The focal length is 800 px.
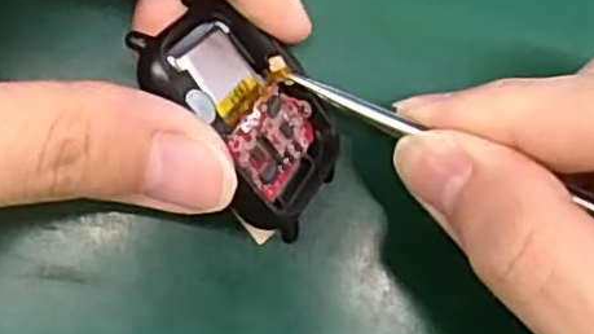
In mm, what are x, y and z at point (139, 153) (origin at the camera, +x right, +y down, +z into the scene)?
(-27, -2, 135)

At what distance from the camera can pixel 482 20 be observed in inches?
7.50

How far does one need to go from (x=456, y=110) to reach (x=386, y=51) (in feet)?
0.113

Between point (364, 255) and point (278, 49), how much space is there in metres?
0.049

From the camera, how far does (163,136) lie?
0.136 m

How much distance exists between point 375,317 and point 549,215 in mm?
52

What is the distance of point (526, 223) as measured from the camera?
141mm

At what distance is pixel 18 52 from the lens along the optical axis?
17.3 cm

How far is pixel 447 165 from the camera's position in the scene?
0.155 meters

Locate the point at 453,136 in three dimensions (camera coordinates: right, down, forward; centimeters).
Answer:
(3.0, -0.6, 15.6)

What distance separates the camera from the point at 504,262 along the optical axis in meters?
0.141

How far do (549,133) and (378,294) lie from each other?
0.055 metres

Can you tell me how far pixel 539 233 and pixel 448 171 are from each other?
2.2 centimetres

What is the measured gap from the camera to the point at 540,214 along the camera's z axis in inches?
5.57

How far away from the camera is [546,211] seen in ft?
0.465

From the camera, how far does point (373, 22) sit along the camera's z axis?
0.606 feet

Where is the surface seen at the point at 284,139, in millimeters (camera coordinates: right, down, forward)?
(-3, -6, 165)
